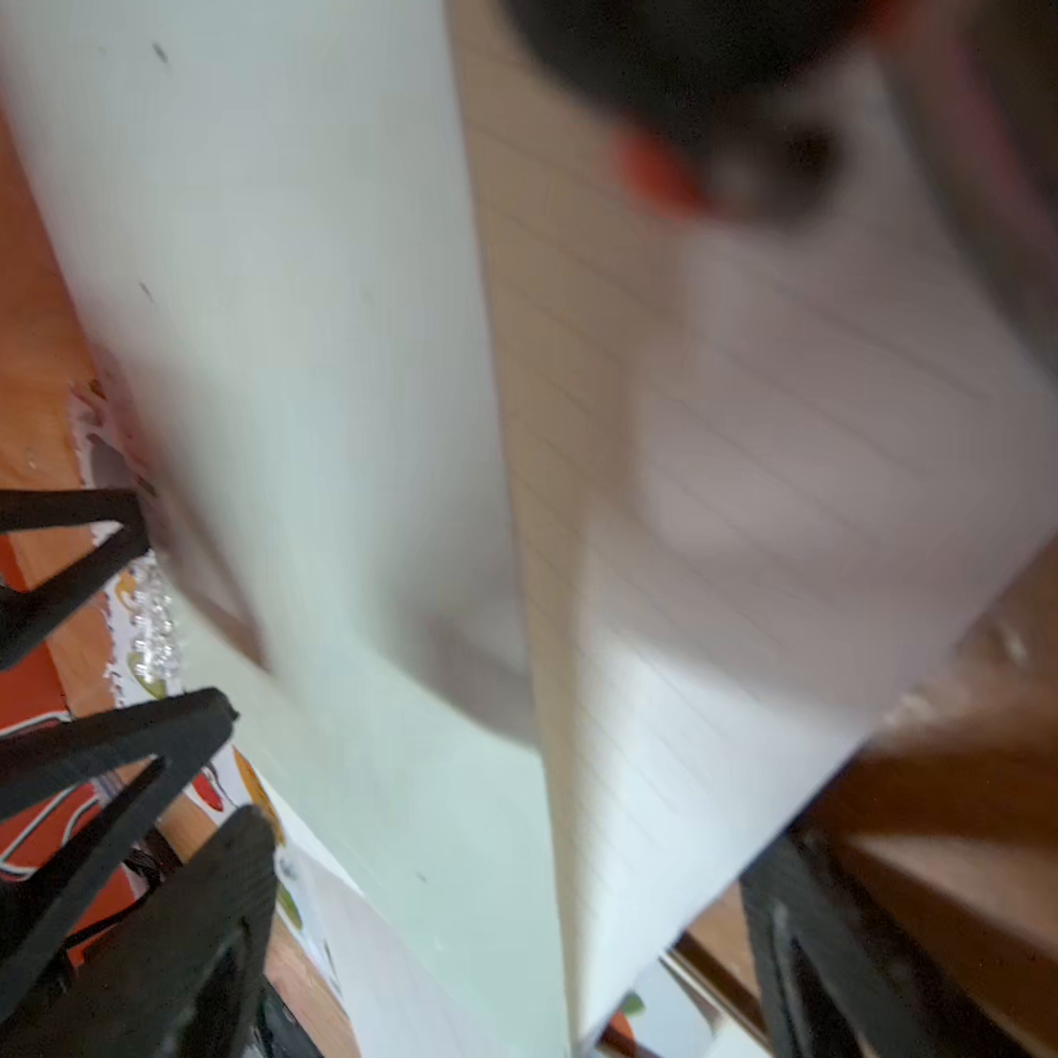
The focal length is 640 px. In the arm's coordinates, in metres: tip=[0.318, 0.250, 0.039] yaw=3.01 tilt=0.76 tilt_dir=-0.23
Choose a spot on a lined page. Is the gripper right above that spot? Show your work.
Lined page: at (773, 549)
Going straight down, the gripper lands at: (612, 744)
Gap right in the image ≈ 0.021 m
Gap up in the image ≈ 0.043 m
Image right, in the arm's axes = (cos(yaw), sin(yaw)) = (cos(3.01), sin(3.01)) = (-0.991, 0.131)
Image up, in the arm's axes = (-sin(yaw), cos(yaw)) = (-0.131, -0.991)
Move = gap right × image right + gap up × image up = 0.021 × (-0.991, 0.131) + 0.043 × (-0.131, -0.991) = (-0.026, -0.040) m
Target = tip + move = (0.318, 0.250) + (-0.026, -0.040) = (0.292, 0.210) m
Distance to move = √((-0.026)² + (-0.040)²) = 0.048 m
Lined up (within 0.02 m)? 0.048 ≥ 0.02, so no
